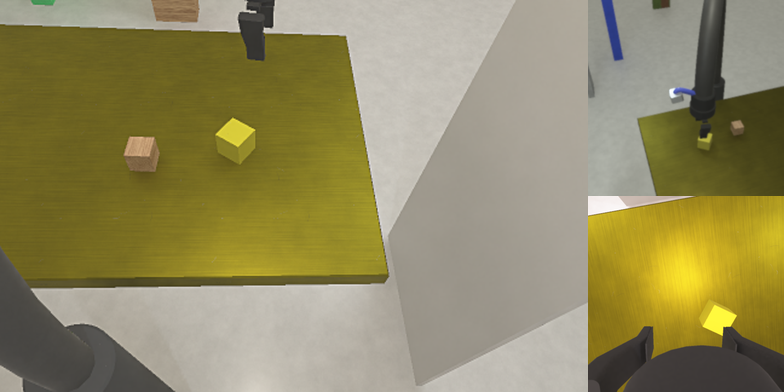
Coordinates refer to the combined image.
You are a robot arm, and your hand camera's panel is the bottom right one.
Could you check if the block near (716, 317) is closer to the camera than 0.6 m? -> yes
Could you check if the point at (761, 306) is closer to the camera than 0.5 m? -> yes
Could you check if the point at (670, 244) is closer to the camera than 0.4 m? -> yes
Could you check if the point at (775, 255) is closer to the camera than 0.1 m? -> no
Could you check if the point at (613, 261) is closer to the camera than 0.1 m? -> no
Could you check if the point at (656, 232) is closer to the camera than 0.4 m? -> yes
